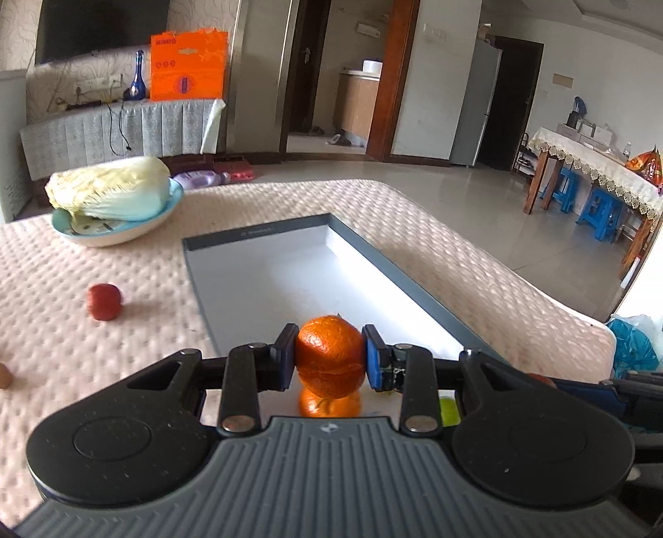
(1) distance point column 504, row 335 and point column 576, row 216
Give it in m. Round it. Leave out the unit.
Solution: 3.5
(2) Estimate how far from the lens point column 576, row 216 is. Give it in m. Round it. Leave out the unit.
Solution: 2.6
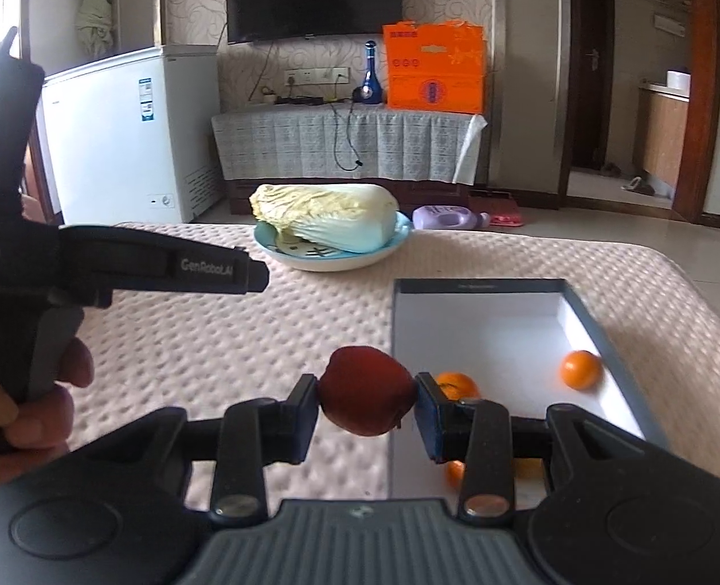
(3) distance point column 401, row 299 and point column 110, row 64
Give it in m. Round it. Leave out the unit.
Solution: 1.9
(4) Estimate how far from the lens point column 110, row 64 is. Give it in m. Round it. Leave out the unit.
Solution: 1.5
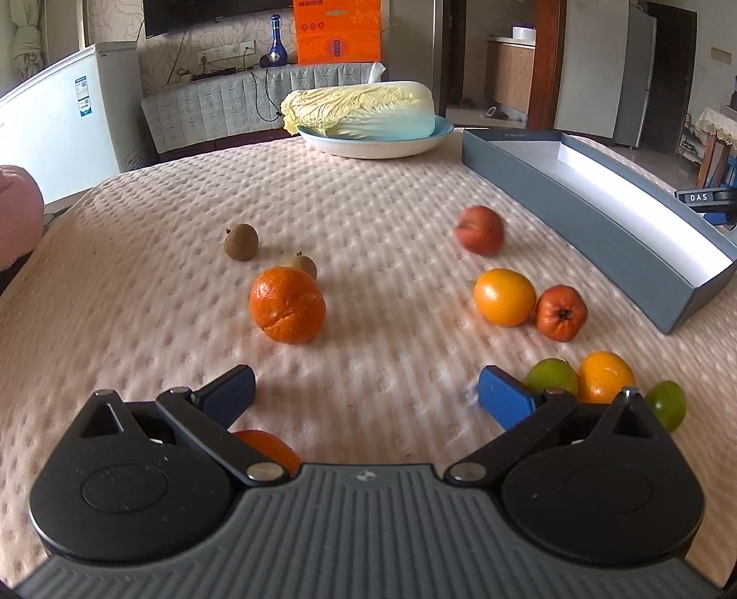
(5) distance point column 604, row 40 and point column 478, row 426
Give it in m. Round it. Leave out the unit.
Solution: 3.3
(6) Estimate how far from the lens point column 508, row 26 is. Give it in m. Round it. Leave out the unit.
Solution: 2.6
